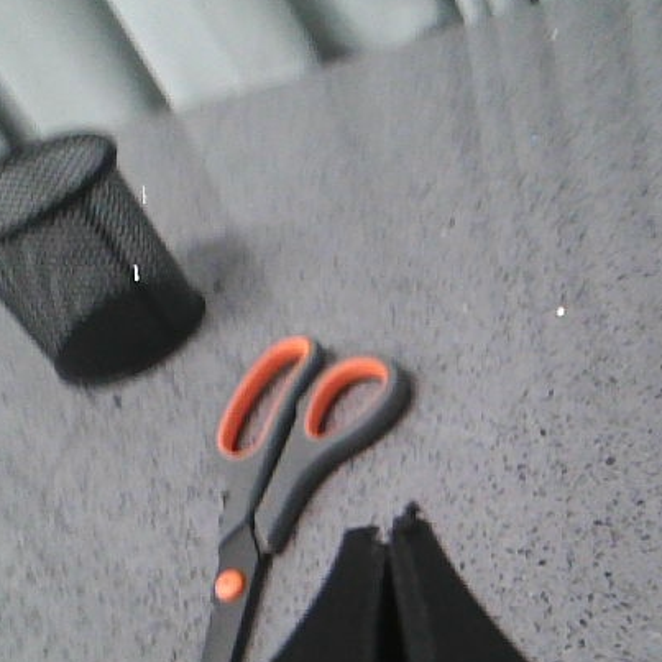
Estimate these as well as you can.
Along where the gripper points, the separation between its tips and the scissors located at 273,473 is 17.2 centimetres.
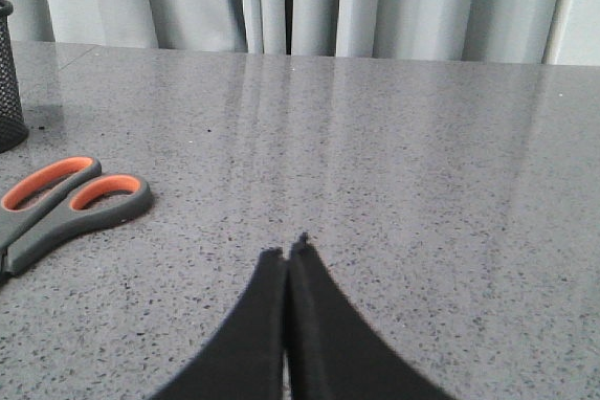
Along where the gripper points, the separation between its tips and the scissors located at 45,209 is 15.4 centimetres.
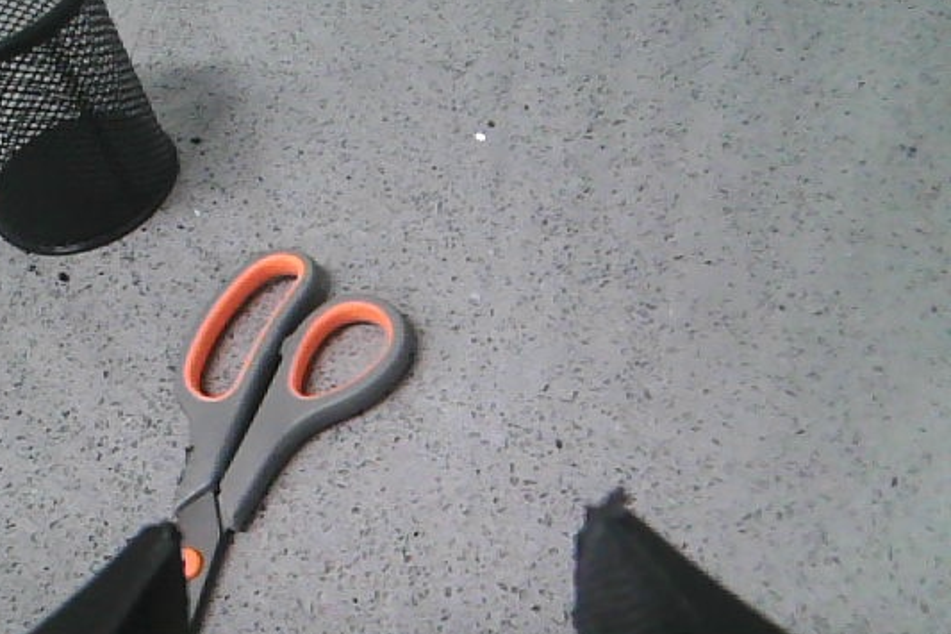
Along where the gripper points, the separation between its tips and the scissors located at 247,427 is 16.2 centimetres.
